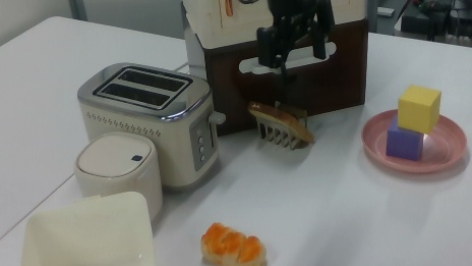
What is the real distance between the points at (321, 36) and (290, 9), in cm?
11.4
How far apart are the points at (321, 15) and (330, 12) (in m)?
0.023
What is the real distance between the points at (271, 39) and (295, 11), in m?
0.053
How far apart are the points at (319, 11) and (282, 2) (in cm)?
11.3
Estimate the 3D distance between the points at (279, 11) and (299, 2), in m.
0.034
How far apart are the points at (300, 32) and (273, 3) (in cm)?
6.9
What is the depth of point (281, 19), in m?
0.912
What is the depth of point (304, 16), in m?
0.940
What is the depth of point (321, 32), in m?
0.979
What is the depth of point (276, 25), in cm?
91.4
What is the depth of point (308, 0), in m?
0.896
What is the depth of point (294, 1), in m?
0.890
